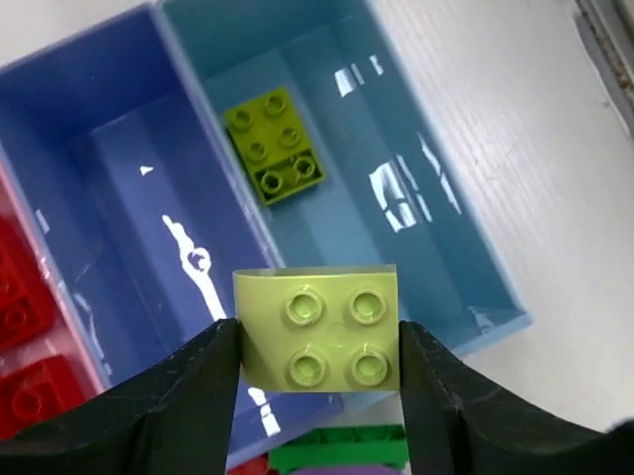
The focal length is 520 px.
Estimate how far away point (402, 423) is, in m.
0.255
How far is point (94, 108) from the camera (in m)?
0.238
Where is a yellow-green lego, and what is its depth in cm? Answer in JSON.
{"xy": [321, 327], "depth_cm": 14.0}
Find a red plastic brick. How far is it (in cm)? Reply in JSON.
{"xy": [42, 391], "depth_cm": 23.0}
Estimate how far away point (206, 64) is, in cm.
24.3
